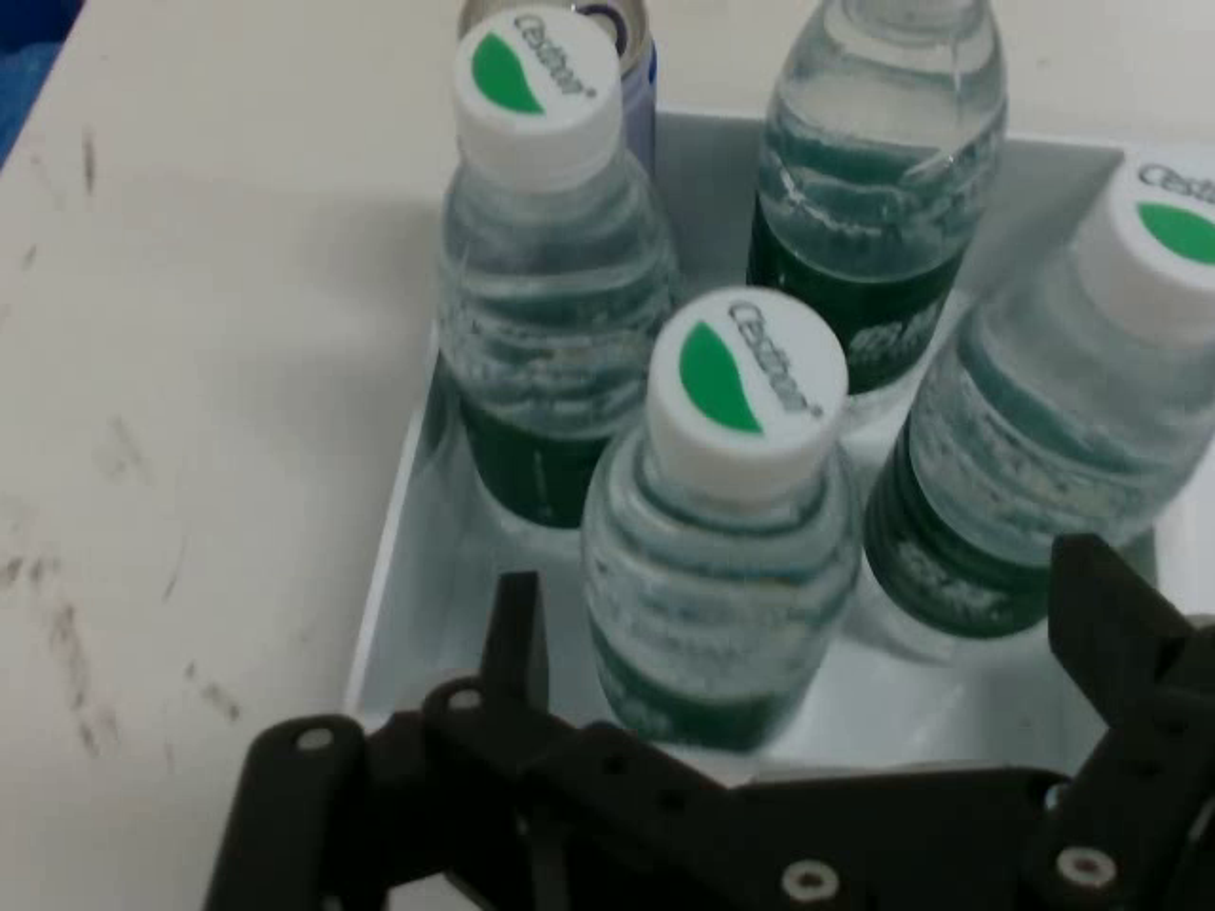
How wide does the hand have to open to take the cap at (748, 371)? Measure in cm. 3.0 cm
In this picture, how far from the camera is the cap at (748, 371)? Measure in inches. 7.1 in
